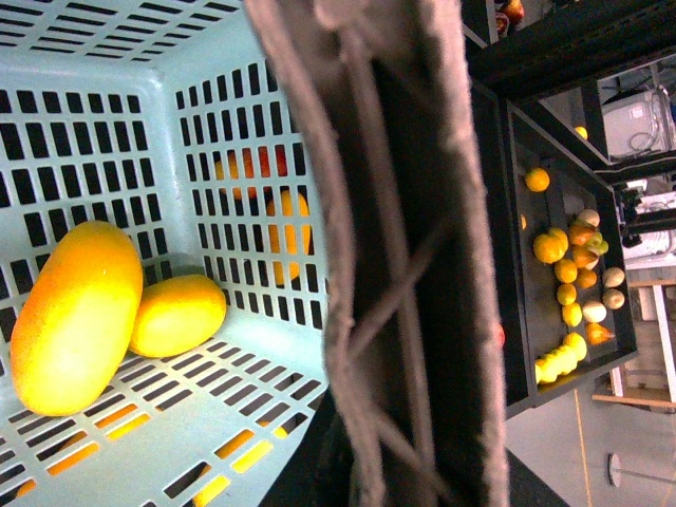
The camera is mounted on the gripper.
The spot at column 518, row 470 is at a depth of 6 cm.
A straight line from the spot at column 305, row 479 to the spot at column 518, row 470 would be 3 cm long.
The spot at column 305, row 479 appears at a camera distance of 6 cm.
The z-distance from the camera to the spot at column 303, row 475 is 6 cm.
